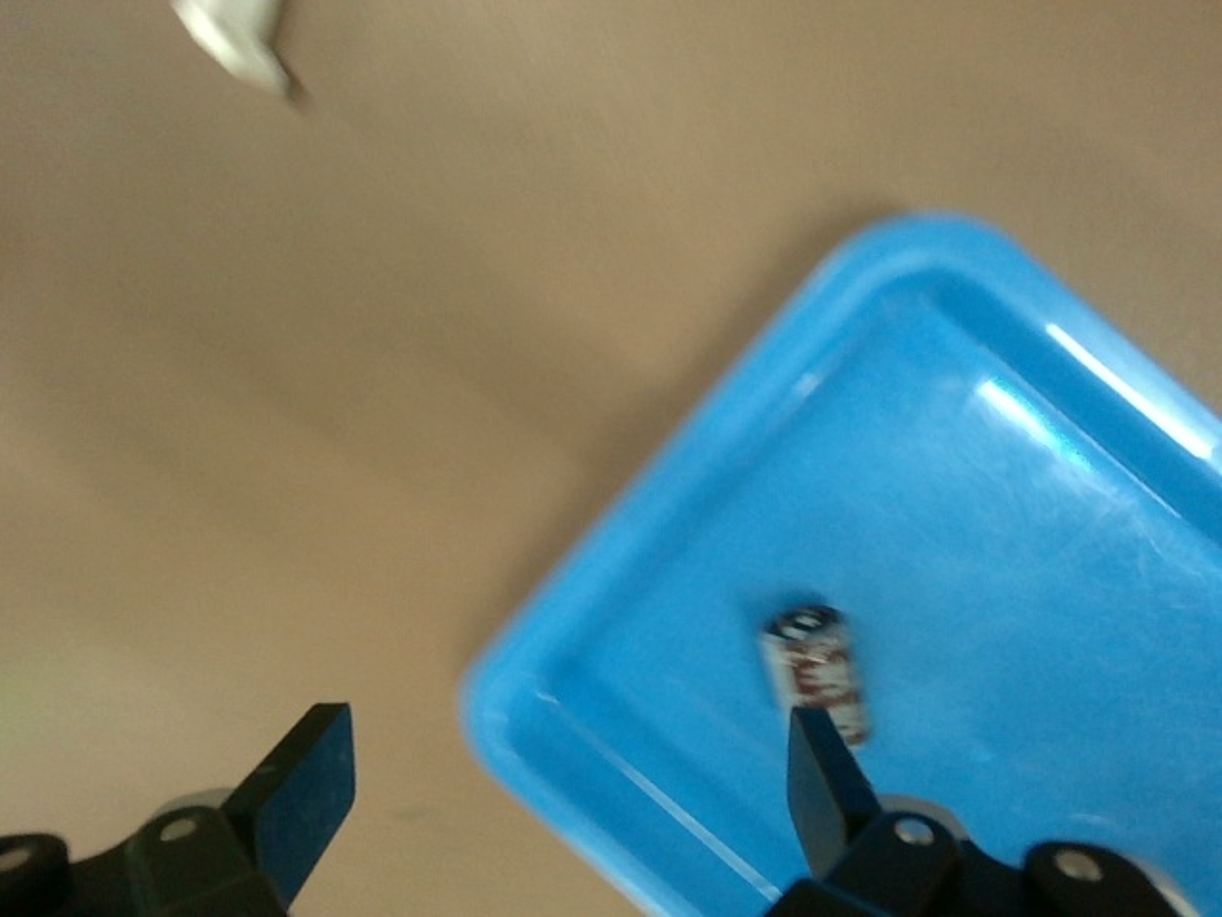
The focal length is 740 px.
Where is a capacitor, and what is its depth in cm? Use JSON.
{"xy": [816, 669], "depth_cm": 25.3}
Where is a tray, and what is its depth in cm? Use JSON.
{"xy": [1068, 574], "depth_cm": 25.4}
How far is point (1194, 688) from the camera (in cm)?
25.4
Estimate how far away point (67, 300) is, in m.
0.323
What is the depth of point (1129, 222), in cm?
22.9
